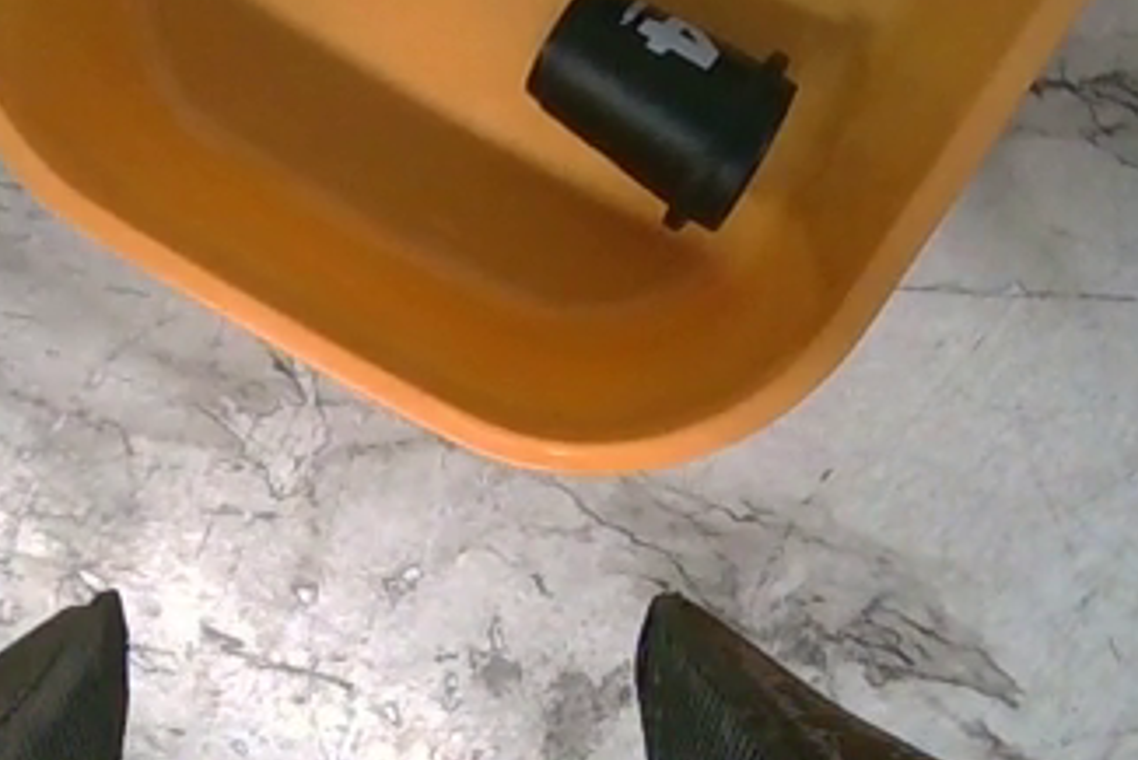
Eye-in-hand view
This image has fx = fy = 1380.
Operator: how long is the black cup-shaped capsule located at (x=656, y=92)
Answer in cm. Answer in JSON.
Robot: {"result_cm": 4.4}
Operator: Can the hand, opened 1.3 centimeters, get around the black cup-shaped capsule located at (x=656, y=92)? Answer in JSON.
Robot: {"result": false}
Operator: How far off is the black cup-shaped capsule located at (x=656, y=92) from whoever took this picture in cm? Answer in JSON.
Robot: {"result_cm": 24.3}
